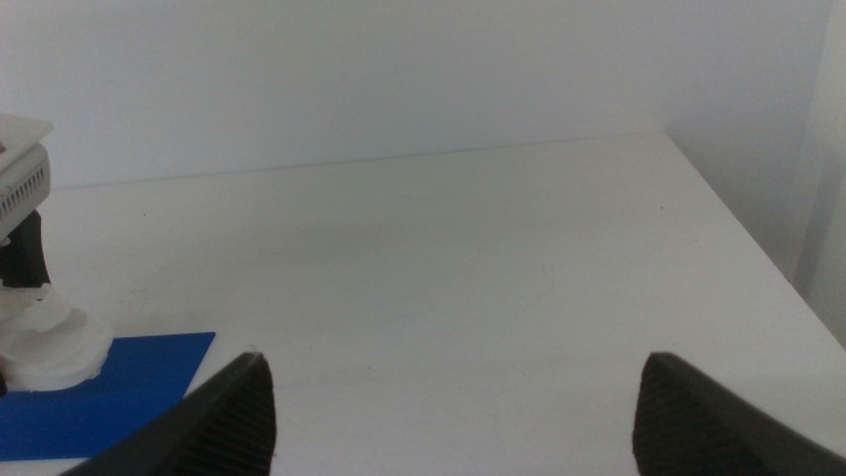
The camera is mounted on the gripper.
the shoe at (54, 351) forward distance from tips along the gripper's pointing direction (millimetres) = 195
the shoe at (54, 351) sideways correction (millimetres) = left 215
